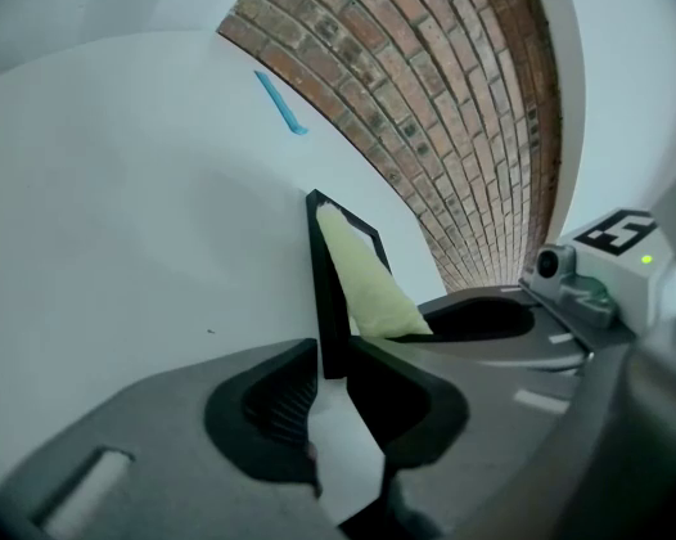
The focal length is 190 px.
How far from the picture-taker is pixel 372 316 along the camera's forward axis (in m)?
0.105

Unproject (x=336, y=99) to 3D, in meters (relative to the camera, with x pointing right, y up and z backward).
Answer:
(-0.002, 0.394, -0.350)

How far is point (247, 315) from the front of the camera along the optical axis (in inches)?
3.58

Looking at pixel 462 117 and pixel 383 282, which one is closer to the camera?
pixel 383 282

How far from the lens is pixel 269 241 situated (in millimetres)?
120

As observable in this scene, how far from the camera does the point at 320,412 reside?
96mm

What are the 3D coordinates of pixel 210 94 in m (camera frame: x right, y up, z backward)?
(-0.125, 0.167, -0.120)

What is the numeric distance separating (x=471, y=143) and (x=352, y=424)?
727mm

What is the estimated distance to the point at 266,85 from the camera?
0.709 feet

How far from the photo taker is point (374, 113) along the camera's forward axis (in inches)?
15.21

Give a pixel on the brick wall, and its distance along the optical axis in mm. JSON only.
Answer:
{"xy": [436, 76], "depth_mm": 303}

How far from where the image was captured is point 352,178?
0.313 metres

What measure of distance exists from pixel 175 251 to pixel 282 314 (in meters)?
0.064

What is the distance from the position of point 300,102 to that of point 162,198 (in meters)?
0.384

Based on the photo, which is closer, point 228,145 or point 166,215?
point 166,215

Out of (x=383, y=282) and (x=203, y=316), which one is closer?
(x=203, y=316)

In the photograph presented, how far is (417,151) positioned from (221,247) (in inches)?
23.46

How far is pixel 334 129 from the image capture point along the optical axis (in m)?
0.394
